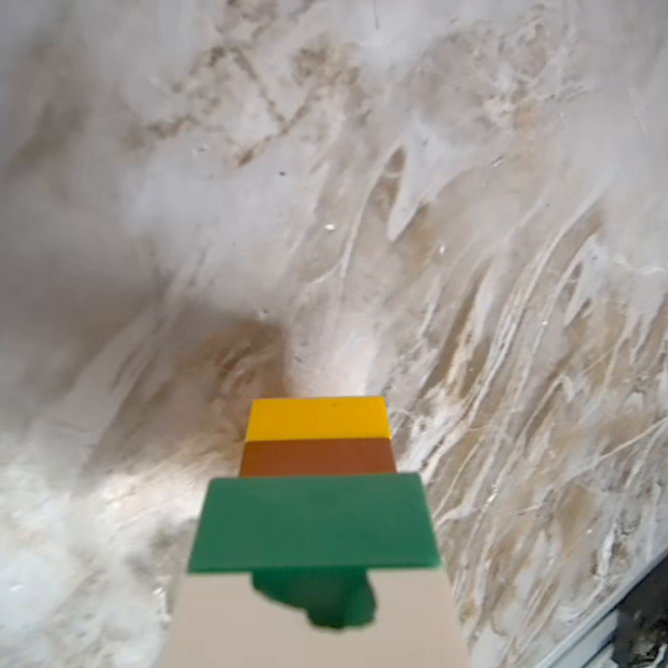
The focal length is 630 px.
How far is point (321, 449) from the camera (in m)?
0.129
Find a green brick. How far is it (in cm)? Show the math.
Pixel: (271, 521)
Edge pixels: (199, 525), (430, 520)
Size in the image = √((430 − 199)² + (525 − 520)²) = 231 px
True size ≈ 3.1 cm
Distance = focal length × true size ÷ size in the image = 630 × 3.1 ÷ 231 = 8.5 cm
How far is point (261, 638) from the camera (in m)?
0.068
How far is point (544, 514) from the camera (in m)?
0.271
